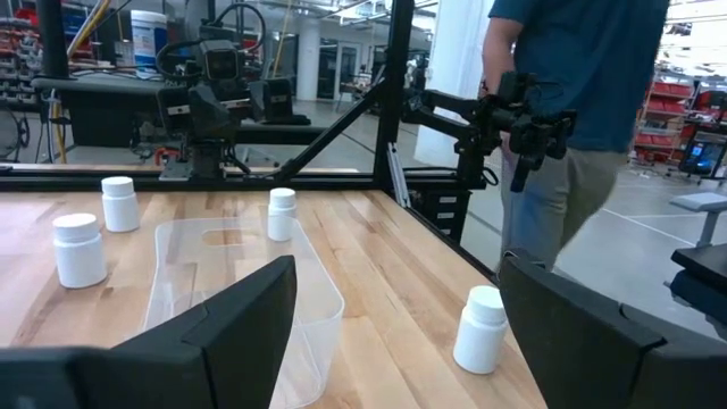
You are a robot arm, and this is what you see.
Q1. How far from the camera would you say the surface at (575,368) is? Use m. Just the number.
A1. 0.073

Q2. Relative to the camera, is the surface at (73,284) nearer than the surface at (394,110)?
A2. yes

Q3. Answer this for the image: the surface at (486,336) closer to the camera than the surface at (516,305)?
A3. no

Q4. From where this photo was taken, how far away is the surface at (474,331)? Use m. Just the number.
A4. 0.307

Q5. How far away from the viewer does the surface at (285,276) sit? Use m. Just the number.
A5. 0.093

